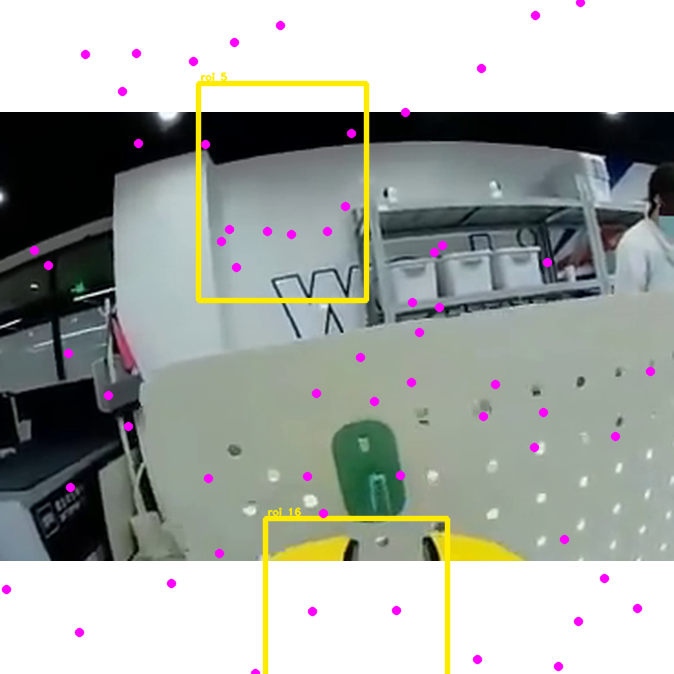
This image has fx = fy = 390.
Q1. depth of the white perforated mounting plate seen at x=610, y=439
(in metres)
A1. 0.169

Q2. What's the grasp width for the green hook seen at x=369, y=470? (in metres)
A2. 0.026

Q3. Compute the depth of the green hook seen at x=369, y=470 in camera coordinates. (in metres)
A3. 0.149

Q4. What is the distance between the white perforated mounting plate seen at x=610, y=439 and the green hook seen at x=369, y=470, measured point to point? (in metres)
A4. 0.123

